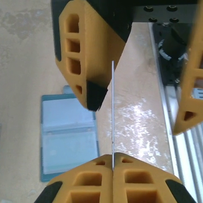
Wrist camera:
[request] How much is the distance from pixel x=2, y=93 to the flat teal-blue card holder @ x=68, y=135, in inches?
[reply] ~6.1 inches
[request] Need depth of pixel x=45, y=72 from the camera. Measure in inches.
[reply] ~14.3 inches
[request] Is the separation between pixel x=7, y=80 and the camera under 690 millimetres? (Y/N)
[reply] Y
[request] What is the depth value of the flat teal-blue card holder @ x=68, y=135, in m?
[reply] ~0.313 metres
